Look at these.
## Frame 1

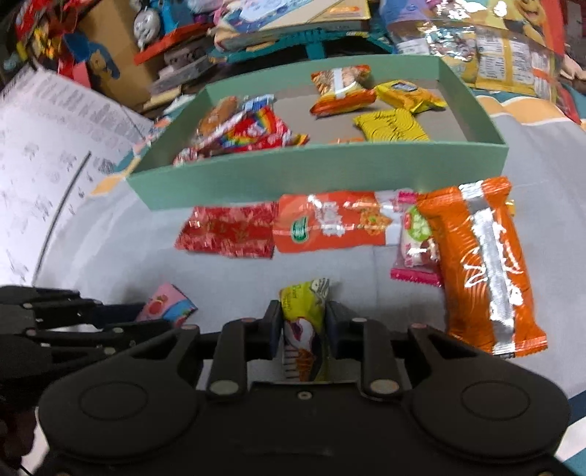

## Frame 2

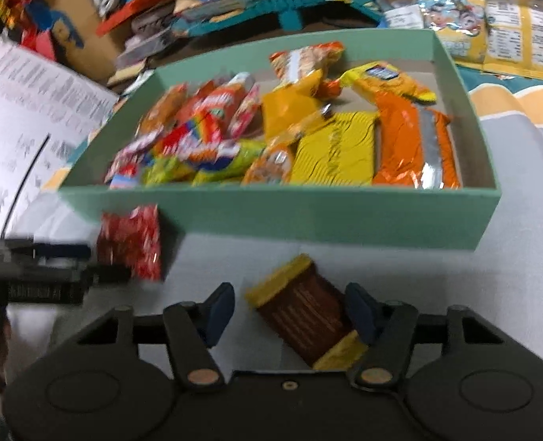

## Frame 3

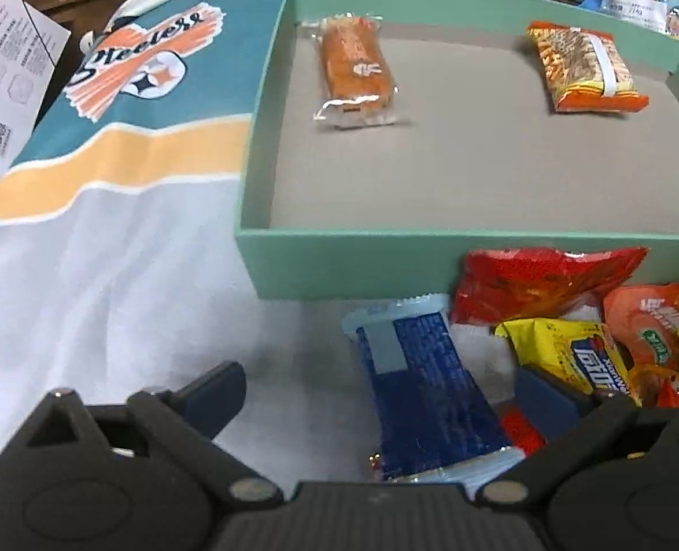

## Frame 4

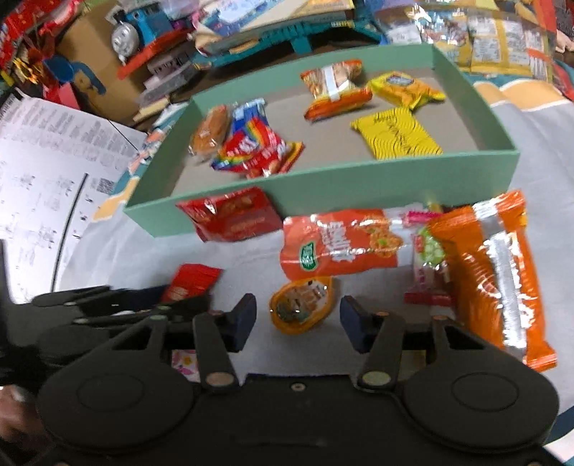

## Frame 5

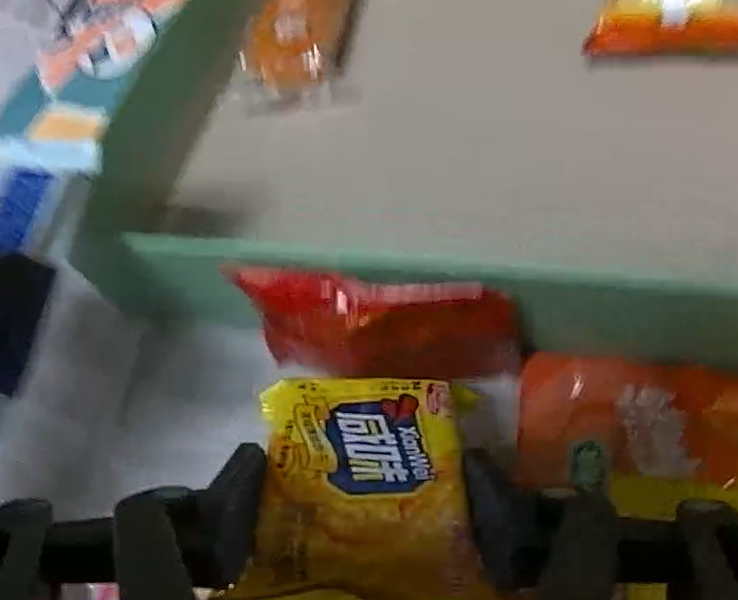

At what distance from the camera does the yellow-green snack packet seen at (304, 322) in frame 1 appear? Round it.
5 inches
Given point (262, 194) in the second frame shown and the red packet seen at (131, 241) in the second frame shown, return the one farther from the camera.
The red packet seen at (131, 241) in the second frame shown
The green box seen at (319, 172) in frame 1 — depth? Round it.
8 inches
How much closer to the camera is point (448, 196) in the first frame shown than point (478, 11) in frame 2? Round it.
2 inches
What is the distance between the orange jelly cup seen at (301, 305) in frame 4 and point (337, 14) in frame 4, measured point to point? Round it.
19 inches
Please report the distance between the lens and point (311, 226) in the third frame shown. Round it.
9 inches
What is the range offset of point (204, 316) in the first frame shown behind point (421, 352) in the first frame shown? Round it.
5 inches
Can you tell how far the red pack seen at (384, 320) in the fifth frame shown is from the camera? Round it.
7 inches
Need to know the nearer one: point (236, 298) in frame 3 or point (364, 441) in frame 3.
Point (364, 441) in frame 3
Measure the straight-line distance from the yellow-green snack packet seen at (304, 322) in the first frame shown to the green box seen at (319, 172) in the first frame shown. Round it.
5 inches
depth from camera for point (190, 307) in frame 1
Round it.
8 inches
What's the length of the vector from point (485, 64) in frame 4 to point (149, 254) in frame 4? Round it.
21 inches
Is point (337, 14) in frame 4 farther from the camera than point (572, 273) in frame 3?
Yes
